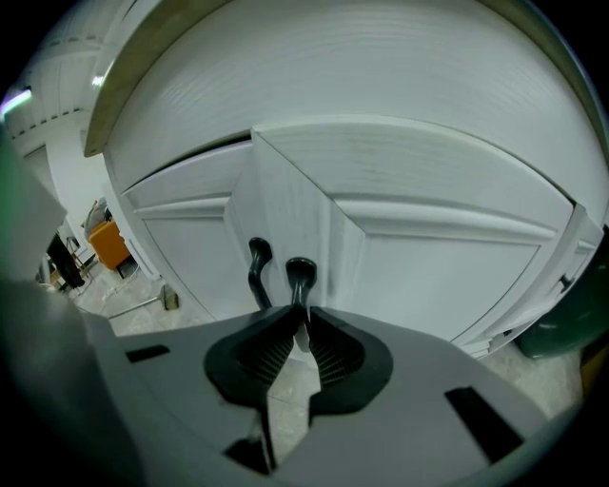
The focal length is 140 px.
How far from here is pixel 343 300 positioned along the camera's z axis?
0.426 feet

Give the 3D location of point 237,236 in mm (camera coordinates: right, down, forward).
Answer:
(-55, -2, 112)

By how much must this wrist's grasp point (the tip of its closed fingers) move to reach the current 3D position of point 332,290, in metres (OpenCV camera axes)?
(0.032, -0.008, 0.014)

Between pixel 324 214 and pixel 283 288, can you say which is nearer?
pixel 324 214

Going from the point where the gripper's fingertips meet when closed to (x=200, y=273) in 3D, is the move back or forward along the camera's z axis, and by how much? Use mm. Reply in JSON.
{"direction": "forward", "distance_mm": 70}

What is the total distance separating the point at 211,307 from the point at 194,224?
0.224m

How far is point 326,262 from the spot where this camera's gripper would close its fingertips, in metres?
0.042

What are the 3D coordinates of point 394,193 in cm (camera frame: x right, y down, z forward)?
(4.6, -2.4, 6.5)

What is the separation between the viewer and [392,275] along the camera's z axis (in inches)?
3.89

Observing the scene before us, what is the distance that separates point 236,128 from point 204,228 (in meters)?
0.094

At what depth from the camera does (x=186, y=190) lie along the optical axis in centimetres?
9.7

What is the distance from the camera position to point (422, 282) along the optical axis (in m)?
0.097

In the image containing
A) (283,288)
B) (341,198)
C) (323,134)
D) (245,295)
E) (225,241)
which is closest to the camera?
(323,134)

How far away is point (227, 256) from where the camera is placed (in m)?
0.132

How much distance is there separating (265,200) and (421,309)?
0.583 feet

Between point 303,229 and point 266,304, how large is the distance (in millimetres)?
80

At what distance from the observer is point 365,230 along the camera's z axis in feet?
0.320

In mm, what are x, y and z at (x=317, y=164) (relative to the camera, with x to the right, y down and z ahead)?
(8, -45, 79)

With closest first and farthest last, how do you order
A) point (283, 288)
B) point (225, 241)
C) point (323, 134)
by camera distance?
point (323, 134) → point (225, 241) → point (283, 288)

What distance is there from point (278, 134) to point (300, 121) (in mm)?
13

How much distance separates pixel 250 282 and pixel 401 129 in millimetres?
143

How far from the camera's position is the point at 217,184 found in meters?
0.087

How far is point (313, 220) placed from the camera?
0.317ft

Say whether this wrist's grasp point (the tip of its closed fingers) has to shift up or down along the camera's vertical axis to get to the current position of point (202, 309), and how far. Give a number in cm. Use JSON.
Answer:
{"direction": "down", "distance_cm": 11.9}

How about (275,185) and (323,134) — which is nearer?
(323,134)

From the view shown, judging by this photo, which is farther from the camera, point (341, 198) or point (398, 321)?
point (398, 321)

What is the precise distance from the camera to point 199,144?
0.234ft
